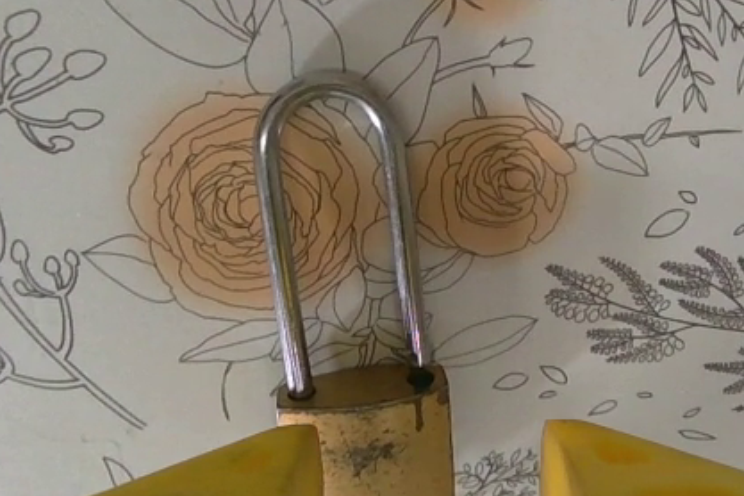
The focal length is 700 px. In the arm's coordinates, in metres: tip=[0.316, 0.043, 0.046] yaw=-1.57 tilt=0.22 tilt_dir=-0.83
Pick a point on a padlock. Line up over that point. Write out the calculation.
Padlock: pixel (370, 448)
Where the gripper would land: (398, 331)
Error right in the picture ≈ -0.007 m
Error up in the picture ≈ -0.016 m
Picture right, in the arm's axes = (cos(yaw), sin(yaw)) = (cos(-1.57), sin(-1.57)) = (0.001, -1.000)
Picture up, in the arm's axes = (-sin(yaw), cos(yaw)) = (1.000, 0.001)
Move = error right × picture right + error up × picture up = -0.007 × (0.001, -1.000) + (-0.016) × (1.000, 0.001) = (-0.016, 0.007) m
New position = tip + move = (0.316, 0.043) + (-0.016, 0.007) = (0.300, 0.050) m
Length of the move = √((-0.016)² + 0.007²) = 0.017 m
Lined up before the move (within 0.02 m)? 0.017 < 0.02, so yes
